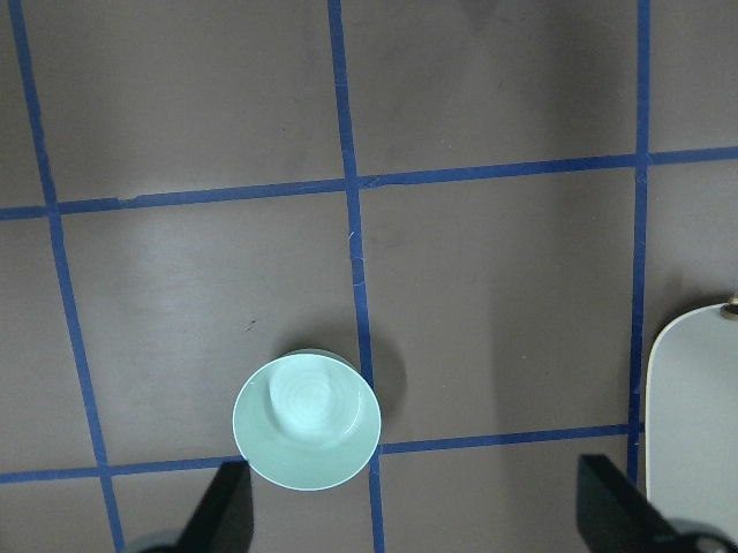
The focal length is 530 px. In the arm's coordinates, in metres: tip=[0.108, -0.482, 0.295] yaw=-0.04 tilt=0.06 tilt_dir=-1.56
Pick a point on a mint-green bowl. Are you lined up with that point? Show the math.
Mint-green bowl: pixel (306, 411)
Going straight down, the gripper lands at: (385, 293)
Gap right in the picture ≈ -0.073 m
Gap up in the picture ≈ -0.107 m
Picture right, in the arm's axes = (cos(yaw), sin(yaw)) = (cos(-0.04), sin(-0.04)) = (0.999, -0.040)
Picture up, in the arm's axes = (-sin(yaw), cos(yaw)) = (0.040, 0.999)
Move = gap right × picture right + gap up × picture up = -0.073 × (0.999, -0.040) + (-0.107) × (0.040, 0.999) = (-0.077, -0.104) m
Goal = tip + move = (0.108, -0.482) + (-0.077, -0.104) = (0.031, -0.586) m
Distance to move = √((-0.077)² + (-0.104)²) = 0.129 m
Lined up (within 0.02 m)? 0.129 ≥ 0.02, so no
